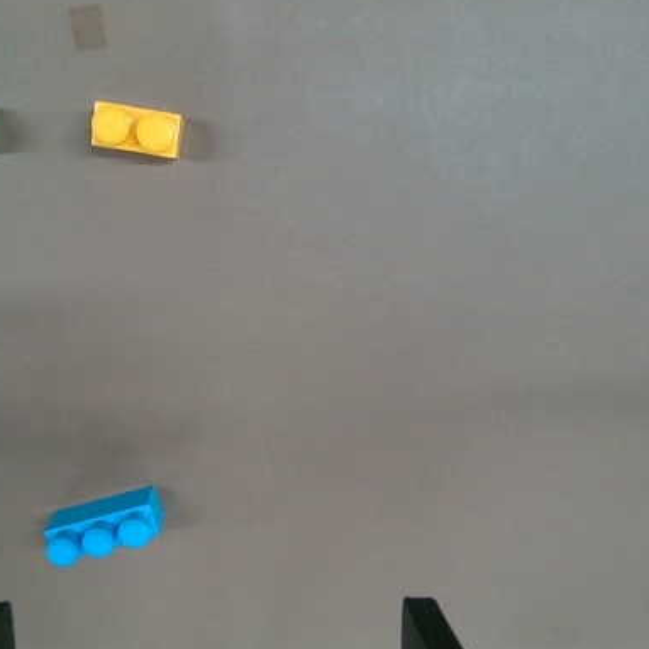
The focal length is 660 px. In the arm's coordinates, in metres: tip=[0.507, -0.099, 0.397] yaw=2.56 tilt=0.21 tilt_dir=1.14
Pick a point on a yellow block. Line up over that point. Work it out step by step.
Yellow block: at (129, 127)
Spot straight below the gripper: (223, 297)
Error right in the picture ≈ -0.063 m
Error up in the picture ≈ 0.134 m
Picture right, in the arm's axes = (cos(yaw), sin(yaw)) = (cos(2.56), sin(2.56)) = (-0.836, 0.549)
Picture up, in the arm's axes = (-sin(yaw), cos(yaw)) = (-0.549, -0.836)
Move = error right · picture right + error up · picture up = -0.063 · (-0.836, 0.549) + 0.134 · (-0.549, -0.836) = (-0.021, -0.147) m
Target = tip + move = (0.507, -0.099) + (-0.021, -0.147) = (0.486, -0.246) m
Length of the move = √((-0.021)² + (-0.147)²) = 0.148 m
Already lined up (within 0.02 m)? 0.148 ≥ 0.02, so no
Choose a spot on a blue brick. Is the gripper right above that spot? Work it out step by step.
Blue brick: at (129, 517)
Spot straight below the gripper: (223, 297)
Error right in the picture ≈ -0.086 m
Error up in the picture ≈ -0.177 m
Picture right, in the arm's axes = (cos(yaw), sin(yaw)) = (cos(2.56), sin(2.56)) = (-0.836, 0.549)
Picture up, in the arm's axes = (-sin(yaw), cos(yaw)) = (-0.549, -0.836)
Move = error right · picture right + error up · picture up = -0.086 · (-0.836, 0.549) + (-0.177) · (-0.549, -0.836) = (0.169, 0.101) m
Target = tip + move = (0.507, -0.099) + (0.169, 0.101) = (0.676, 0.002) m
Length of the move = √(0.169² + 0.101²) = 0.197 m
Lined up (within 0.02 m)? 0.197 ≥ 0.02, so no
